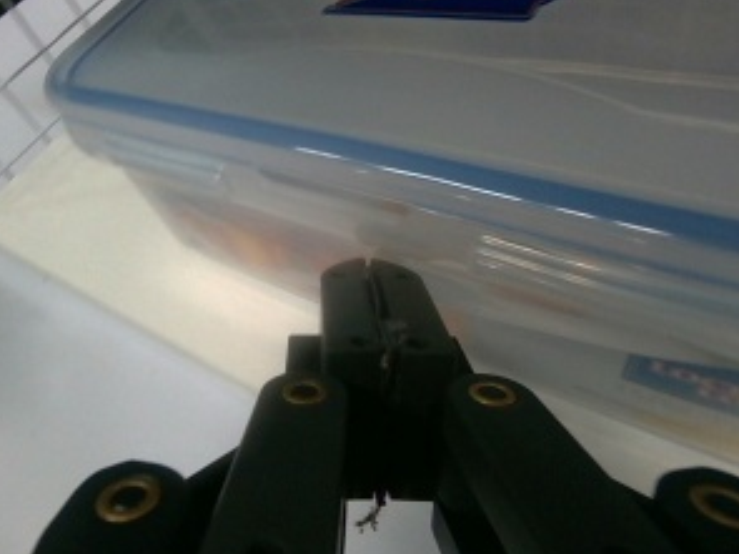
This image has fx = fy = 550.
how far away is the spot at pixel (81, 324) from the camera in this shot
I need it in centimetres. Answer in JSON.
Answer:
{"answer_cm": 19.1}
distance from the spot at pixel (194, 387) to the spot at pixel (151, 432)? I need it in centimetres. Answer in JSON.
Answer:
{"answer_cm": 1.8}
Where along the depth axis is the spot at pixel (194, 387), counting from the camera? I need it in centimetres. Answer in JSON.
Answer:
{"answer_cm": 16.6}
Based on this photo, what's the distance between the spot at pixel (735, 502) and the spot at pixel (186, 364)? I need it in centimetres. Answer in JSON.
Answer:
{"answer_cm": 14.7}
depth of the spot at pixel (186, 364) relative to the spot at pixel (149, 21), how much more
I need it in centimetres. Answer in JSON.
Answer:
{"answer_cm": 3.4}
